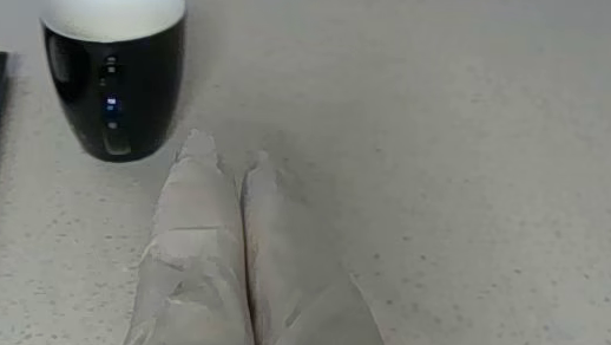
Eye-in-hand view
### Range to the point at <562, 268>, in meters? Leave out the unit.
0.458

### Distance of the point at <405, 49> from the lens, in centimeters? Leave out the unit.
63.2

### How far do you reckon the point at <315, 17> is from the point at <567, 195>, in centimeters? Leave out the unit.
26.3

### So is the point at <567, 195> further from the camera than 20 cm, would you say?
yes

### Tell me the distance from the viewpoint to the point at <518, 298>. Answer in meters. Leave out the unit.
0.436

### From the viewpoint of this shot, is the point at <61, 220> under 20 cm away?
no

